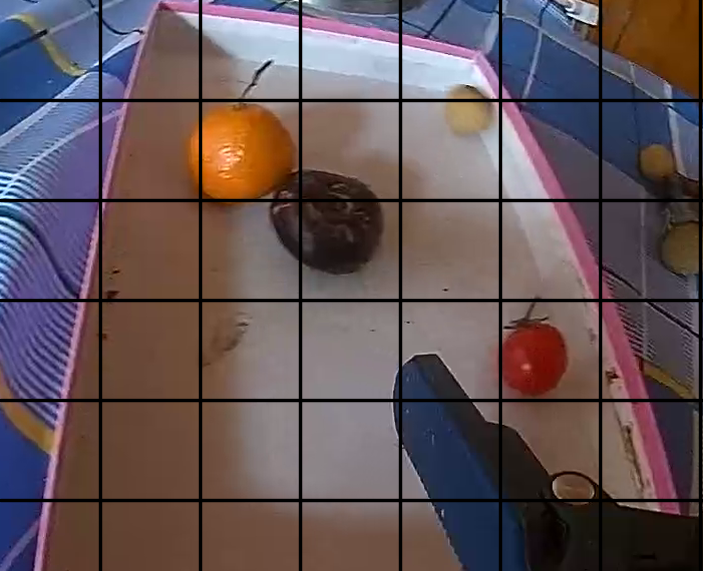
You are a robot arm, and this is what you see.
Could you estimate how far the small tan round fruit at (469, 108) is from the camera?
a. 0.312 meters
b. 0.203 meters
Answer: a. 0.312 meters
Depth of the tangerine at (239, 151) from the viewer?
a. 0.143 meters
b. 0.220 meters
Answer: b. 0.220 meters
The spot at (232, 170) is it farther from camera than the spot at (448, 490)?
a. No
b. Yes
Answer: b. Yes
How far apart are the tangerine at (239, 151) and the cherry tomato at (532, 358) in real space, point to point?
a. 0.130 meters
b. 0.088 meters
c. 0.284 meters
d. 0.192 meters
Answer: a. 0.130 meters
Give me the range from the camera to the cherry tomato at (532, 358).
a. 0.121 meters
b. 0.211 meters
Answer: b. 0.211 meters
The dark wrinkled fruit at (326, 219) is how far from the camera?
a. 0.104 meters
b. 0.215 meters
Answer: b. 0.215 meters
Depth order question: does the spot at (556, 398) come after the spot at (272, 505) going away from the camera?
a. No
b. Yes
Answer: b. Yes
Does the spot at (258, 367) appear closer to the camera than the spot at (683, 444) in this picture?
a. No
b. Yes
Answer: b. Yes
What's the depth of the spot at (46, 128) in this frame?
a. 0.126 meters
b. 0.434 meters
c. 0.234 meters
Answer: c. 0.234 meters
